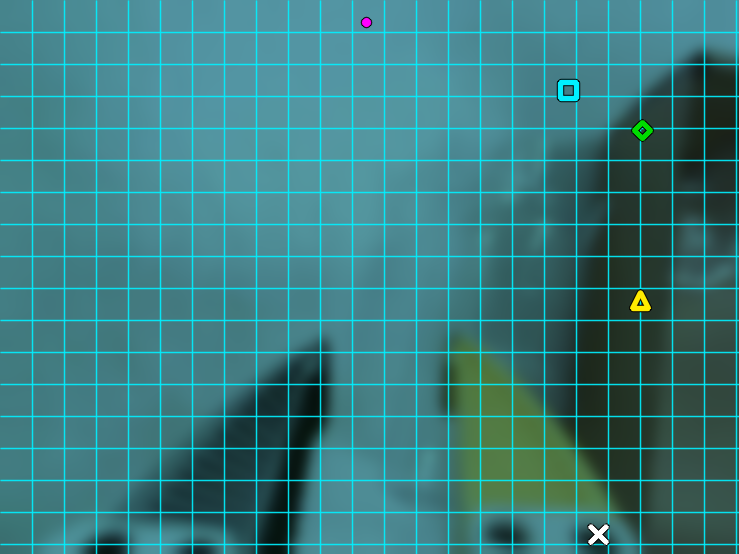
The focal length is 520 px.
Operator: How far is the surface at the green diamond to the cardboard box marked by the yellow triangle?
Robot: 5.9 cm
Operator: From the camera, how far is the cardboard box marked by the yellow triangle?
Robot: 14.5 cm
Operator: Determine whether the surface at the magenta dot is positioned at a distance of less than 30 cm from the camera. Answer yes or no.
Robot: yes
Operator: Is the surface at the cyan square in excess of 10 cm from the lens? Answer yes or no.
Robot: yes
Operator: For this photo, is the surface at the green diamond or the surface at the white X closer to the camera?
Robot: the surface at the white X
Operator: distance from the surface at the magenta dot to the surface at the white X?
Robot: 18.4 cm
